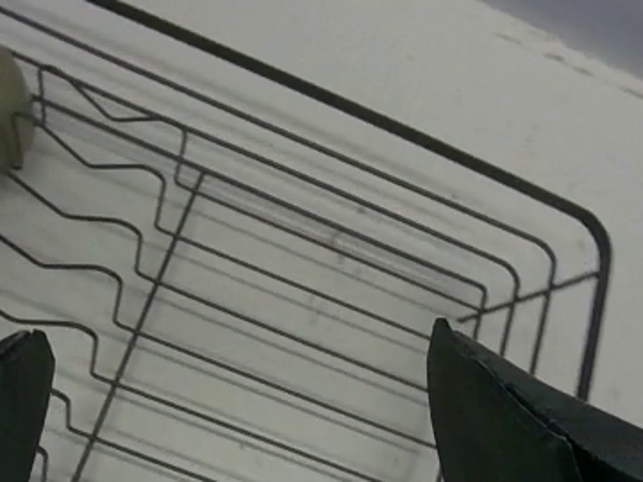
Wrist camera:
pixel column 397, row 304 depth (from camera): 450 mm.
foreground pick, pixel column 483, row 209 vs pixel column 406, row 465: Pixel column 406, row 465.
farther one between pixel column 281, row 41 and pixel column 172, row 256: Pixel column 281, row 41.
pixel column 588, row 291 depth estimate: 495 mm.
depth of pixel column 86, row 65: 446 mm.
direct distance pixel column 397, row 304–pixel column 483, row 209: 99 mm.
